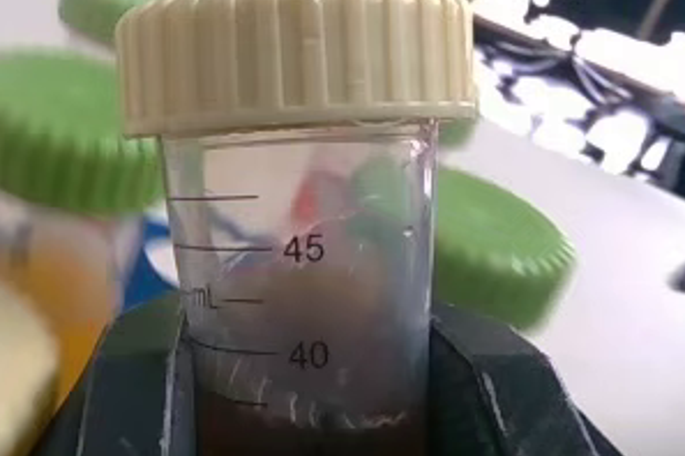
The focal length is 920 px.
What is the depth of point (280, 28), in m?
0.071
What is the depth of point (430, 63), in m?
0.074
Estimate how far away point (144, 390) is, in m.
0.076
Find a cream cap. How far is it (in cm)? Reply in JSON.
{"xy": [312, 49], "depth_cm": 7.1}
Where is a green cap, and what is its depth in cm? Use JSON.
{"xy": [35, 134], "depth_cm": 12.4}
